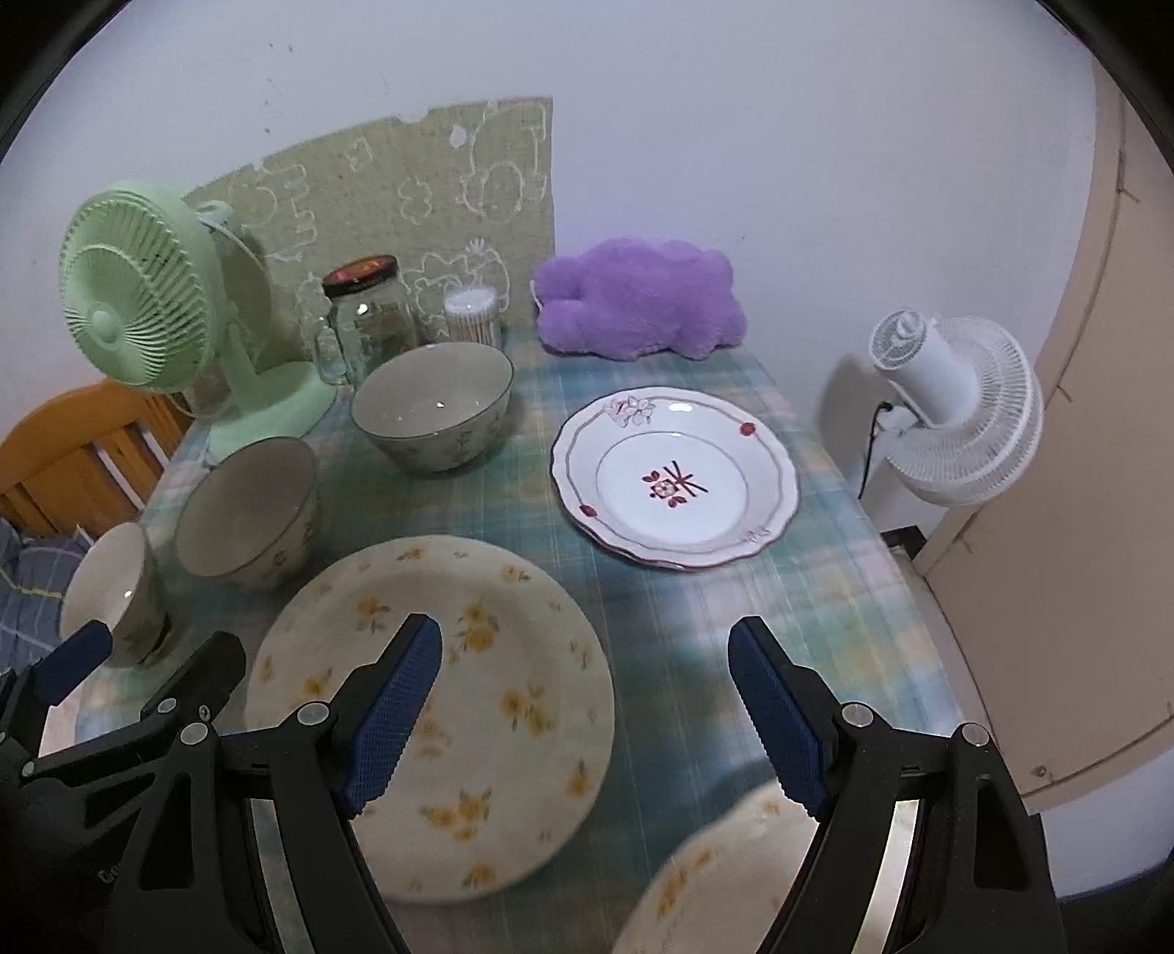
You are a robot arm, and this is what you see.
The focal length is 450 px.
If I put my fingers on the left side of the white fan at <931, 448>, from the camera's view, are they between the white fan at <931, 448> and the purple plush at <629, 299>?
yes
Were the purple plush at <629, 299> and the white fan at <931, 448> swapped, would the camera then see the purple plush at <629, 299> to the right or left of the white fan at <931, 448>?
right
